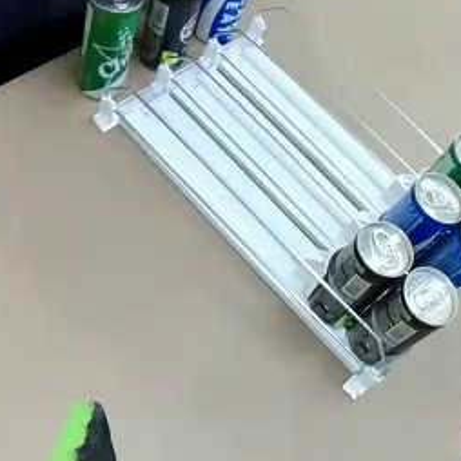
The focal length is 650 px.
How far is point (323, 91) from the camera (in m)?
0.772
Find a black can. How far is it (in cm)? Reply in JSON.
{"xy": [380, 253], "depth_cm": 53.0}
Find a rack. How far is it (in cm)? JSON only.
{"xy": [264, 160], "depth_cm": 69.3}
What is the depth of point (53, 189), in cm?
60.7
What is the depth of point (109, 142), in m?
0.651
